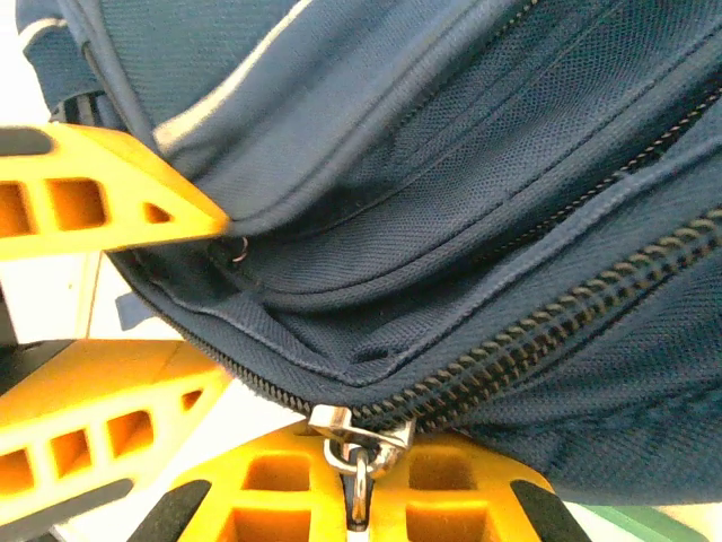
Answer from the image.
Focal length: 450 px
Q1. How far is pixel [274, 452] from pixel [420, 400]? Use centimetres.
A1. ~2.5 centimeters

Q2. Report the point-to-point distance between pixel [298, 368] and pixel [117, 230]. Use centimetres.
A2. ~4.9 centimeters

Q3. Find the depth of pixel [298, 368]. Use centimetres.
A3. ~8.0 centimeters

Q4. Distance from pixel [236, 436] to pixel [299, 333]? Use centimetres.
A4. ~19.9 centimeters

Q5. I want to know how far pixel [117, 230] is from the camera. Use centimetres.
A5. ~9.3 centimeters

